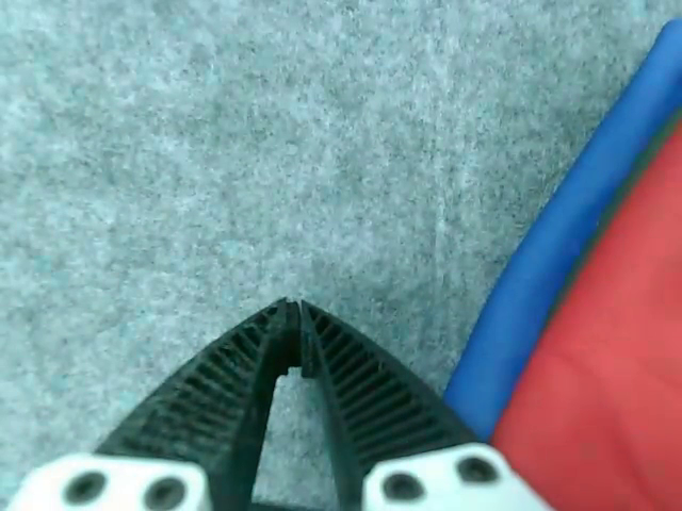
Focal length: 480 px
Is the surface at (415,125) or the surface at (358,439) the nearer one?
The surface at (358,439)
How far back from the lens is the surface at (564,25)? No need to be exact.
14 cm
What's the camera depth reading for the surface at (107,410)? No need to be exact.
13 cm
does the surface at (92,313) sit further than 7 cm away from the lens
Write 1 for yes and 0 for no.
1
How much is the distance from the surface at (231,311) to the surface at (358,439)? No need to be exact.
6 cm
